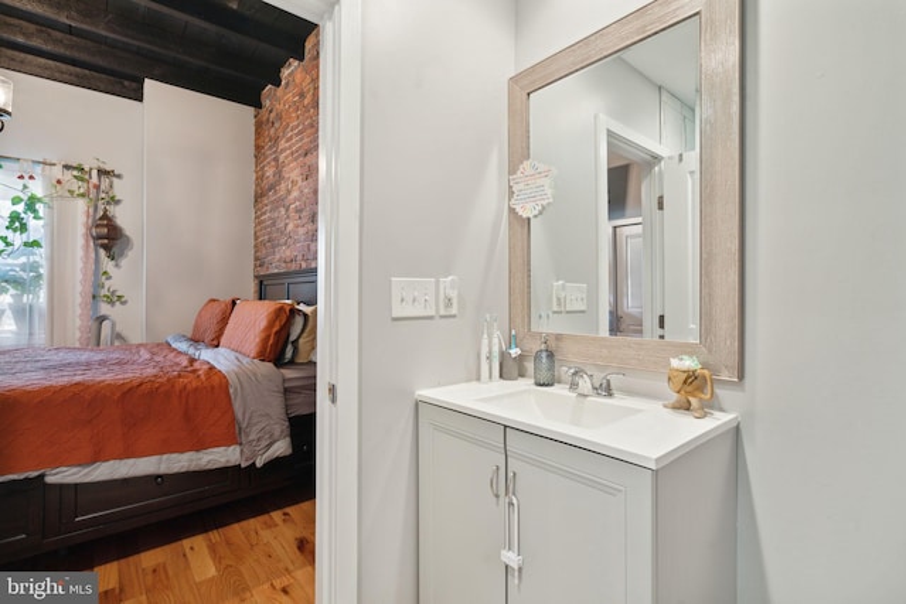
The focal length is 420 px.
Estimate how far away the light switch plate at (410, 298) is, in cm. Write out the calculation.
Edge pixels: (390, 298), (436, 298)
Physical size: about 14.7 cm
Size in pixels = 436 - 390 = 46 px
Depth = focal length * physical size / size in pixels = 420 * 14.7 / 46 = 134.2 cm
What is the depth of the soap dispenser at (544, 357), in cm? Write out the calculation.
Edge pixels: (544, 334), (544, 386)
Physical size: about 18.0 cm
Size in pixels = 386 - 334 = 52 px
Depth = focal length * physical size / size in pixels = 420 * 18.0 / 52 = 145.4 cm
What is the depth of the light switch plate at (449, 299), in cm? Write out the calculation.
Edge pixels: (449, 276), (448, 317)
Physical size: about 14.0 cm
Size in pixels = sqrt((449 - 448)^2 + (317 - 276)^2) = 41 px
Depth = focal length * physical size / size in pixels = 420 * 14.0 / 41 = 143.4 cm
